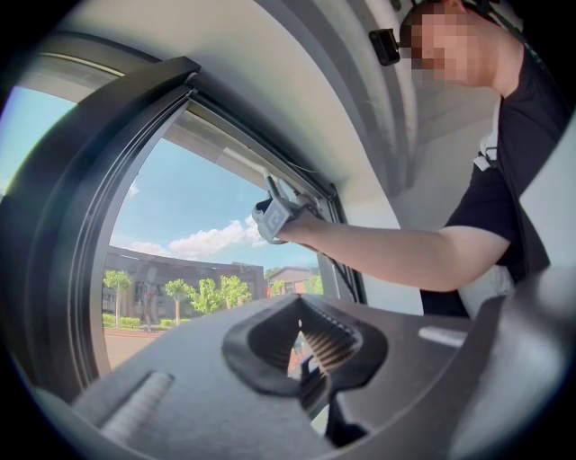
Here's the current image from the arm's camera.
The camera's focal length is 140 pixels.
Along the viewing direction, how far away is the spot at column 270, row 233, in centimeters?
around 23.3 cm
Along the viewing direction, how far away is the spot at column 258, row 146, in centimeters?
around 38.6 cm
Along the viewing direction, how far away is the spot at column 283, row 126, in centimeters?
around 43.6 cm
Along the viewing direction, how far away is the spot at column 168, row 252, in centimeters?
around 25.4 cm
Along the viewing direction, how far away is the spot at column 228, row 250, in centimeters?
around 38.0 cm
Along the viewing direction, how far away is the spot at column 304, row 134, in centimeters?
around 47.8 cm
